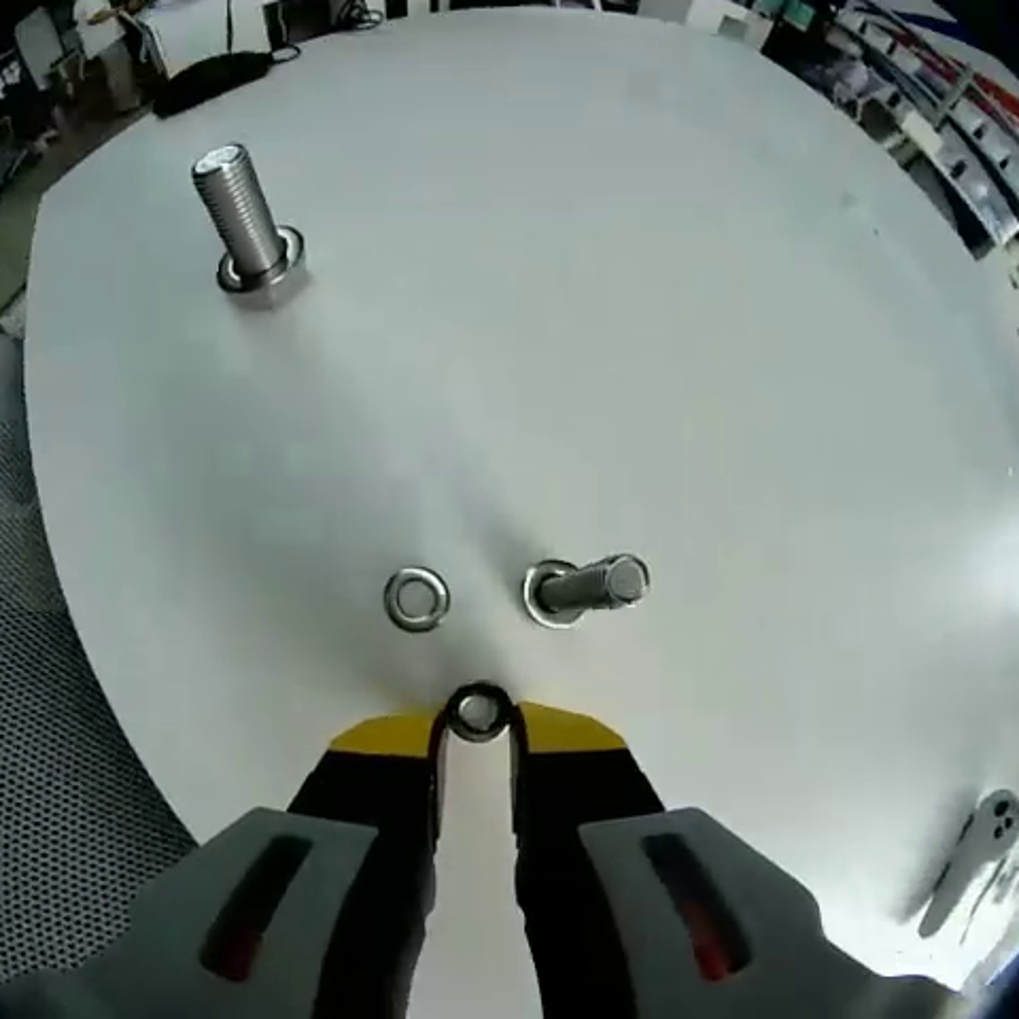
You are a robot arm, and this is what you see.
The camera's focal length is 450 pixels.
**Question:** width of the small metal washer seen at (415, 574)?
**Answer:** Approx. 1.9 centimetres

